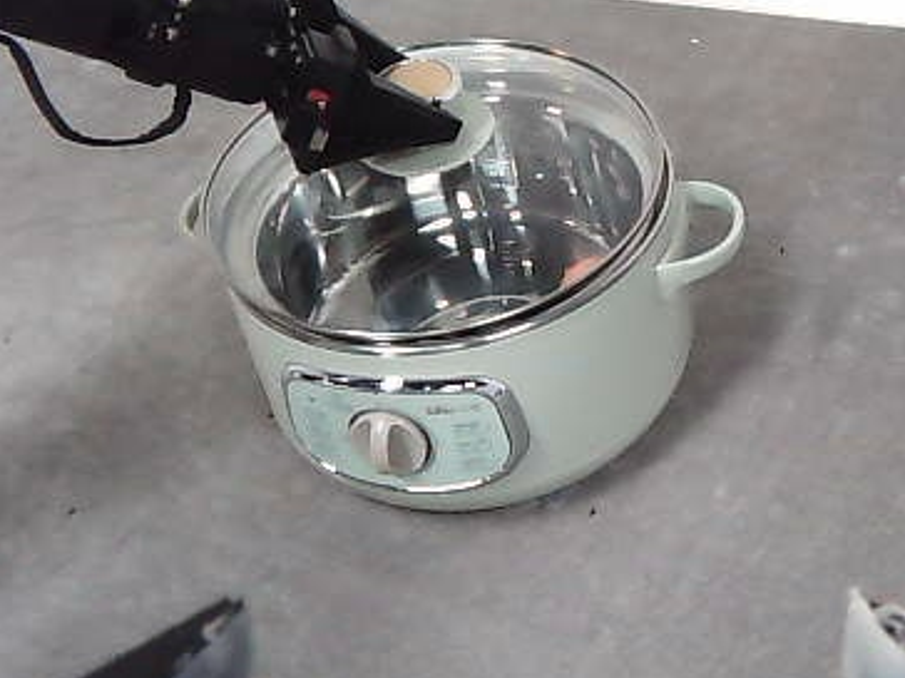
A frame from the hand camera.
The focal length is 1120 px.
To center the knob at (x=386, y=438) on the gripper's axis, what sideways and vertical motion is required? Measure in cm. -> 8.5 left; 13.1 down
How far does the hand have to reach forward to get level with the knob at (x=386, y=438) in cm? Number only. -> 37.3
